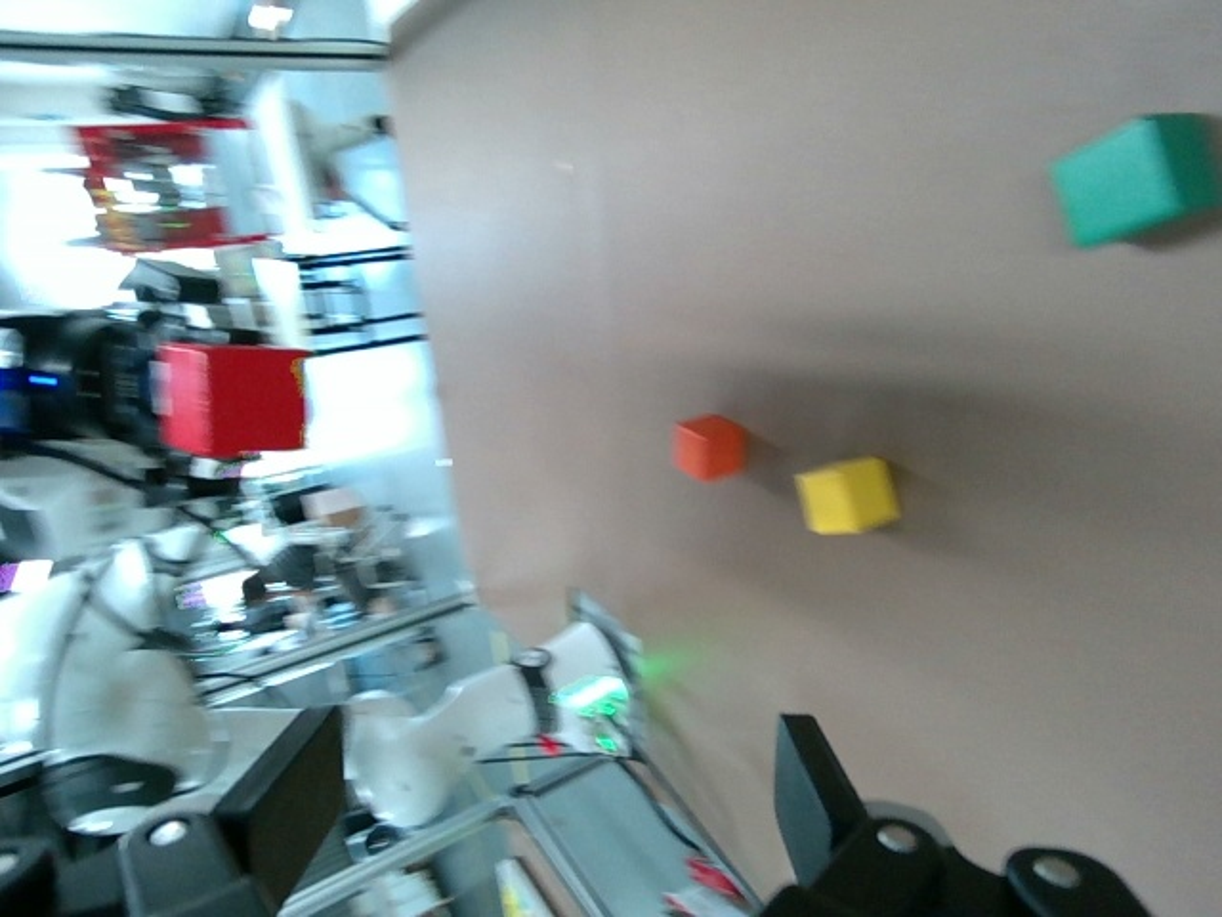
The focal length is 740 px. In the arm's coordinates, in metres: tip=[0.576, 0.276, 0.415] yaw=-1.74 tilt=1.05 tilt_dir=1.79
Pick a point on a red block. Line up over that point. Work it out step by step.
Red block: at (230, 398)
Spot straight below the gripper: right of the image
Offset right in the image ≈ -0.281 m
Offset up in the image ≈ -0.004 m
Image right, in the arm's axes = (cos(yaw), sin(yaw)) = (cos(-1.74), sin(-1.74)) = (-0.168, -0.986)
Image up, in the arm's axes = (-sin(yaw), cos(yaw)) = (0.986, -0.168)
Move = offset right × image right + offset up × image up = -0.281 × (-0.168, -0.986) + (-0.004) × (0.986, -0.168) = (0.043, 0.278) m
New position = tip + move = (0.576, 0.276) + (0.043, 0.278) = (0.619, 0.554) m
Length of the move = √(0.043² + 0.278²) = 0.281 m
Lined up to begin with (within 0.02 m)? 0.281 ≥ 0.02, so no
